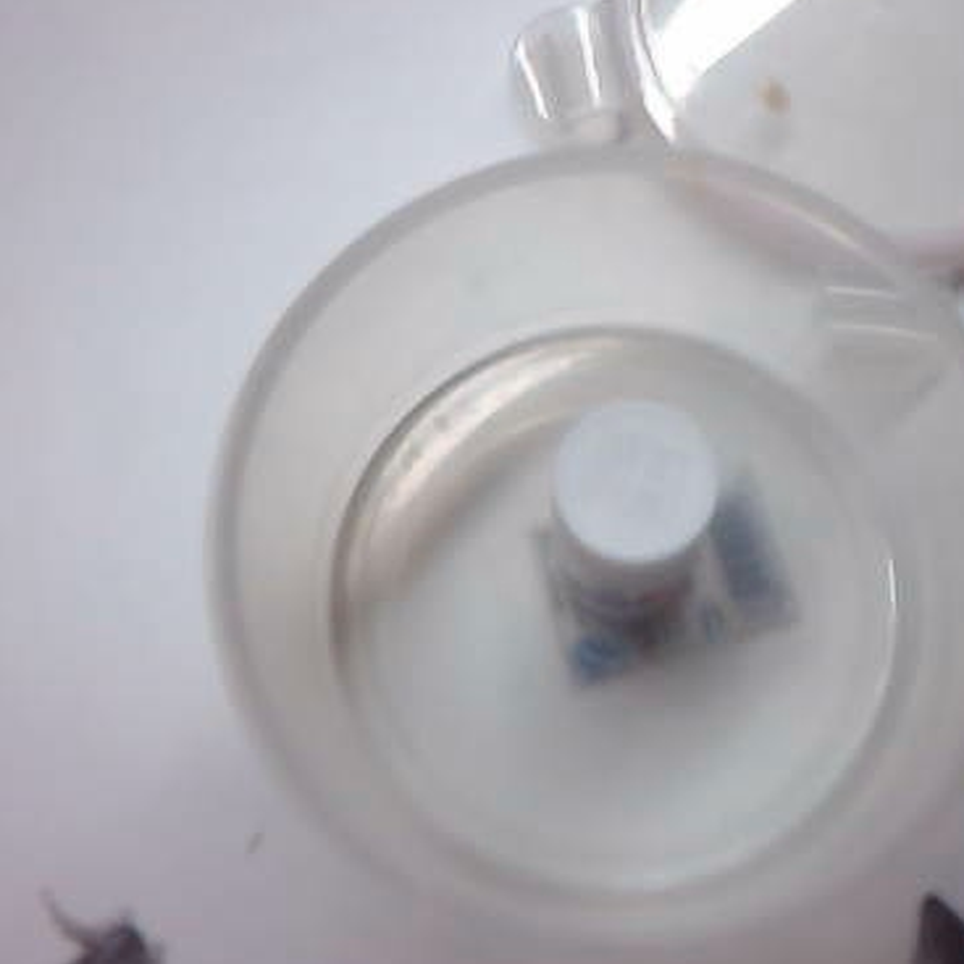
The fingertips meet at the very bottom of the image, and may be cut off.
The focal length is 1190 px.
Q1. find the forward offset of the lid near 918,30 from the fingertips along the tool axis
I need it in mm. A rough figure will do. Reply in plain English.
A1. Something like 294 mm.

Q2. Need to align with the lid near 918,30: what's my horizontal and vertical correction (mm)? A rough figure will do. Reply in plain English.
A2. Move the gripper 84 mm right and 26 mm up.

